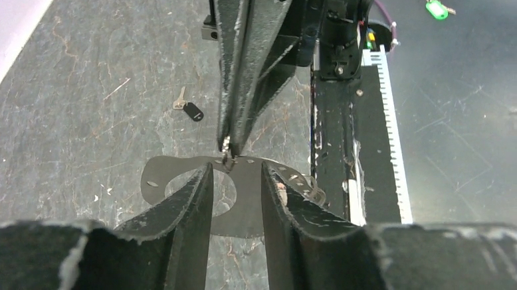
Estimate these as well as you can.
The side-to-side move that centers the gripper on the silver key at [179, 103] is 10.9 cm left.
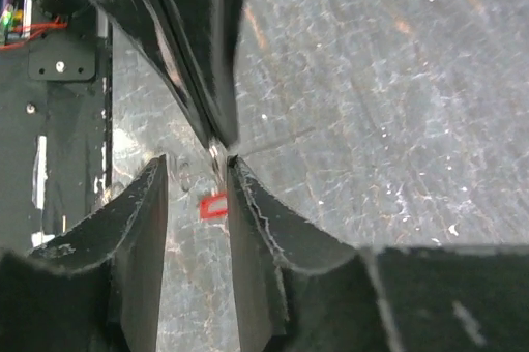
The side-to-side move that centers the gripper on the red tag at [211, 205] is 1.1 cm right.
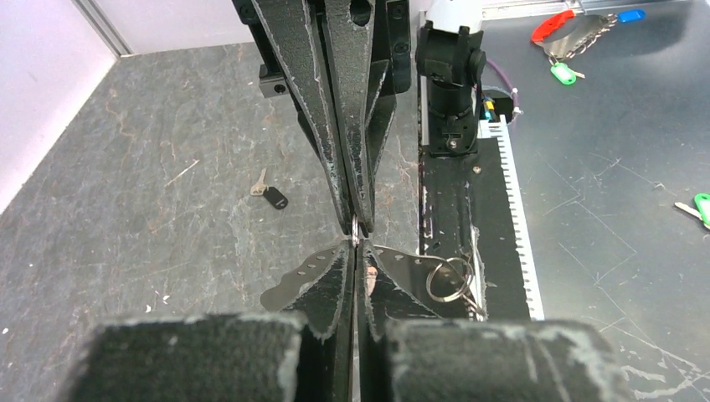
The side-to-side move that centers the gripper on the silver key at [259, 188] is 15.0 cm left.
